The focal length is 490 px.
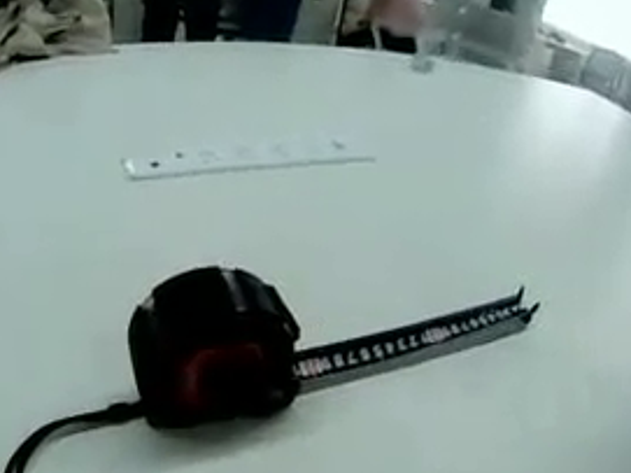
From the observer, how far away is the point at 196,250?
0.39m

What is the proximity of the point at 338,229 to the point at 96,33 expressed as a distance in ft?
2.46

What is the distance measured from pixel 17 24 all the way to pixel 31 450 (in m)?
0.93

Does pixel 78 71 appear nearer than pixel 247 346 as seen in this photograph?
No

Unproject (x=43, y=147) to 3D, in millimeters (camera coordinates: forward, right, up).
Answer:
(496, -307, 105)

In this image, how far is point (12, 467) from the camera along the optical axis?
0.667ft

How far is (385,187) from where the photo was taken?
546 millimetres

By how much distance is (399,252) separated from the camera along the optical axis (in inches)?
17.40

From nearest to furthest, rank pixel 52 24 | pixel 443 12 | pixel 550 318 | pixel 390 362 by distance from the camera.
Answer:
pixel 390 362 → pixel 550 318 → pixel 52 24 → pixel 443 12

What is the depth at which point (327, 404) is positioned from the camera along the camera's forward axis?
0.29 m

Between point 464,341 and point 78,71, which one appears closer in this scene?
point 464,341

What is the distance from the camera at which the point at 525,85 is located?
135.7 cm

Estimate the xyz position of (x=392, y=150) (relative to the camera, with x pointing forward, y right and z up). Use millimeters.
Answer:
(648, 102, 115)

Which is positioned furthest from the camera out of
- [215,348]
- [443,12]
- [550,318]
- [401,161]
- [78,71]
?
[443,12]

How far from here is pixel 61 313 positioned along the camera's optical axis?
305 mm

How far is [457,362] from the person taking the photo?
0.34 metres

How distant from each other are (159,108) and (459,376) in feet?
1.70

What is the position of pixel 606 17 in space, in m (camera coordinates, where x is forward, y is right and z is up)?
(4.418, 3.254, 2.452)

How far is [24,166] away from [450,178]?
501 millimetres

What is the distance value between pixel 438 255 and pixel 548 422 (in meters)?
0.19

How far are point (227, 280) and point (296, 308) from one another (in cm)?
12.4

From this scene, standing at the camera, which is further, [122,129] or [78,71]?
[78,71]

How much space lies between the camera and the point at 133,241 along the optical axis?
385mm
